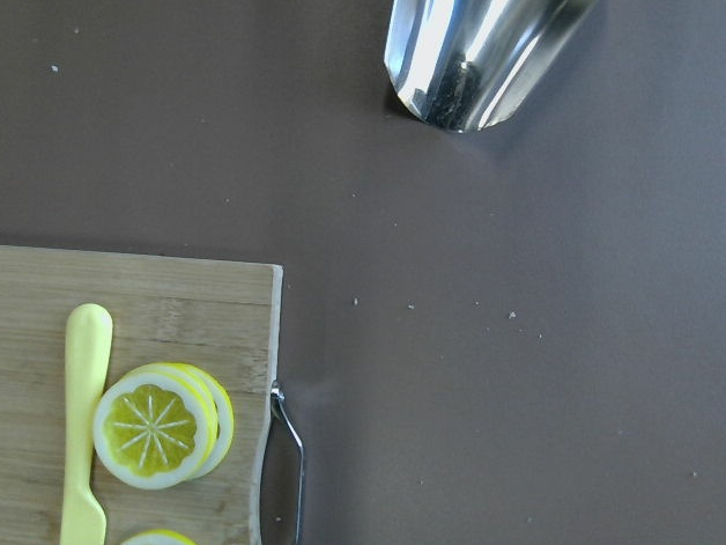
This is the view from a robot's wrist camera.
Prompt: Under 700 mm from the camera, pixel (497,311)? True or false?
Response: true

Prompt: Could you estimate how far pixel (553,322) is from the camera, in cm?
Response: Somewhere near 27.6 cm.

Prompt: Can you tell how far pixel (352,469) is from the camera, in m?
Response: Roughly 0.284 m from the viewpoint.

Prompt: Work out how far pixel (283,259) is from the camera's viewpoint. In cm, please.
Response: That's 28.5 cm.

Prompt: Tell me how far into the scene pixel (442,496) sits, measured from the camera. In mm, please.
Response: Somewhere near 282 mm.

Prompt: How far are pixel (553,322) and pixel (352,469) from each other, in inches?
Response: It's about 5.1 in.

